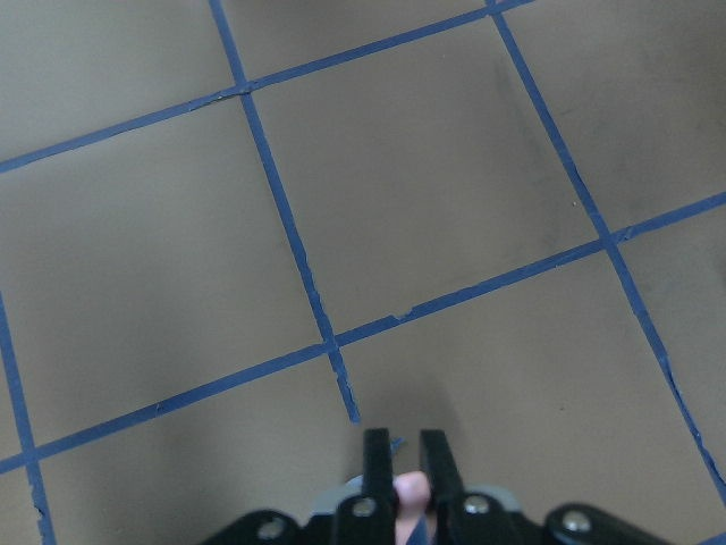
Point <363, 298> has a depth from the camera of 0.426m.
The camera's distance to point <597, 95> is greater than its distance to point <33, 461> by 0.074m.
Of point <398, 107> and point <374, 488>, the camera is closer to point <374, 488>.
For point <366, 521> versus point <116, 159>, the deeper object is point <116, 159>.
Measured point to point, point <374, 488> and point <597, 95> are 0.452m apart.
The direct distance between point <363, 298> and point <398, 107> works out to 0.173m.
